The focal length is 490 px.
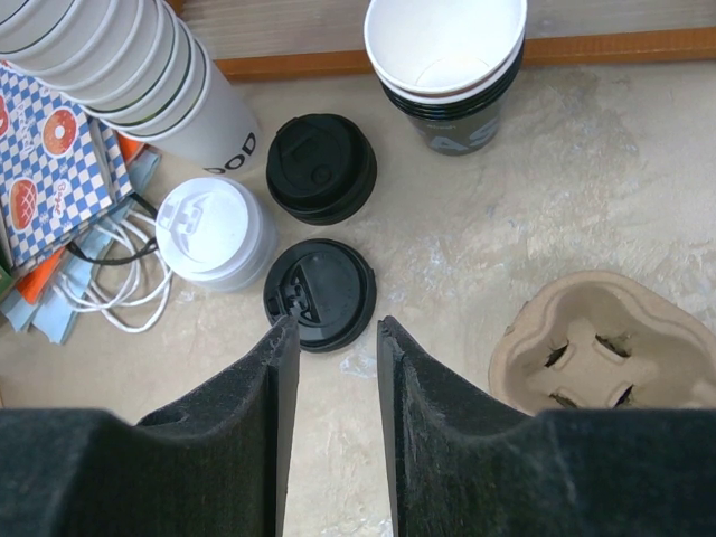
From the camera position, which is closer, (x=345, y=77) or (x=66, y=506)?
(x=66, y=506)

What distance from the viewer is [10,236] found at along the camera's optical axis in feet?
1.515

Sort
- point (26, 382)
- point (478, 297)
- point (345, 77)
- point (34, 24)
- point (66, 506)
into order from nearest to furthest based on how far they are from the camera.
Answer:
point (66, 506), point (34, 24), point (478, 297), point (345, 77), point (26, 382)

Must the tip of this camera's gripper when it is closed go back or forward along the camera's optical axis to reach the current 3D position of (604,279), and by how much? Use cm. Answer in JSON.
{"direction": "forward", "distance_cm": 12.5}

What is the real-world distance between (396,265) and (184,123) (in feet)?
0.615

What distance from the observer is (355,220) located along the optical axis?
1.318ft

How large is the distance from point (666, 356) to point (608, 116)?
182 mm

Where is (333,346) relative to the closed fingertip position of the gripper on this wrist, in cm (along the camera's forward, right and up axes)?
(22.4, -1.2, -4.2)

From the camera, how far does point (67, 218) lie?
43.4 cm

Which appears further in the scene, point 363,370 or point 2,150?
point 2,150

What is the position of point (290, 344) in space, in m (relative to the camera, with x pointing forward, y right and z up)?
(0.121, -0.017, -0.019)

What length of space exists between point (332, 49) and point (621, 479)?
0.450 m

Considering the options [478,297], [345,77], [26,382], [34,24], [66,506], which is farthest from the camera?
[26,382]

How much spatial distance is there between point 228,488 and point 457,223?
34.0 centimetres

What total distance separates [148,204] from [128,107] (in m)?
0.156

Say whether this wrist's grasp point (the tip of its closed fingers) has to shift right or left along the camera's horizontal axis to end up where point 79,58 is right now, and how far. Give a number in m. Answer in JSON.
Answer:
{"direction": "left", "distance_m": 0.143}

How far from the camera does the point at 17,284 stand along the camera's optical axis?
0.463m

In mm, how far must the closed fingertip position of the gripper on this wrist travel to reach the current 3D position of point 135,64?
226

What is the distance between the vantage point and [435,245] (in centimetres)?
38.0

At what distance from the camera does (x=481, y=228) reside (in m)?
0.373

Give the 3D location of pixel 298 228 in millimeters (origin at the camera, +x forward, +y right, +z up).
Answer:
(415, -51, 34)

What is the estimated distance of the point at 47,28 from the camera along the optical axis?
0.237 m

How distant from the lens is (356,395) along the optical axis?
376 millimetres

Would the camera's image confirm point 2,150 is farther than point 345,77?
Yes

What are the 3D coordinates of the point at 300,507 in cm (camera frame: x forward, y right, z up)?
(37.2, -4.5, -18.6)

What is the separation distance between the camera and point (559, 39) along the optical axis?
1.186ft

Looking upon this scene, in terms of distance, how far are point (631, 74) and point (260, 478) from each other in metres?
0.401
